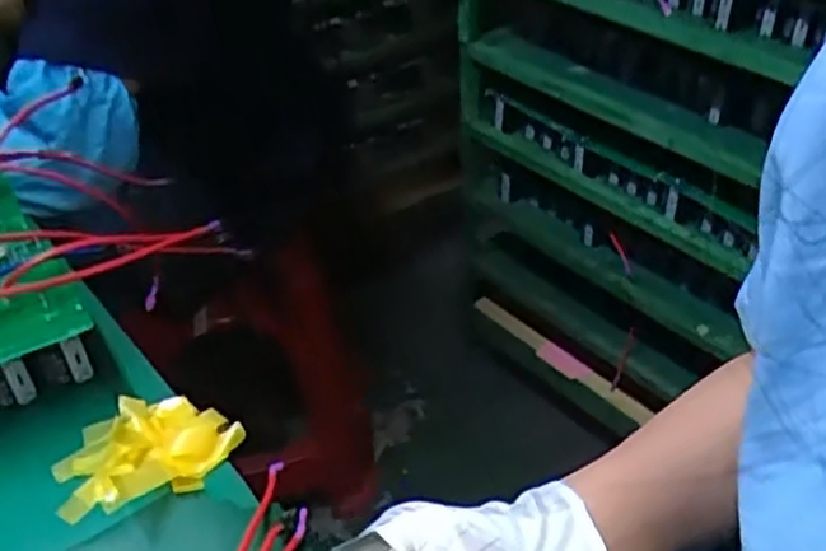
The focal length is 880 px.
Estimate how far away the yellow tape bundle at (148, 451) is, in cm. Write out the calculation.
Endpoints: (52, 475), (241, 424)
Actual size ≈ 10.6 cm
Size in the image = √((241 - 52)² + (475 - 424)²) = 196 px
Depth = focal length · actual size / size in the image = 880 · 10.6 / 196 = 47.6 cm
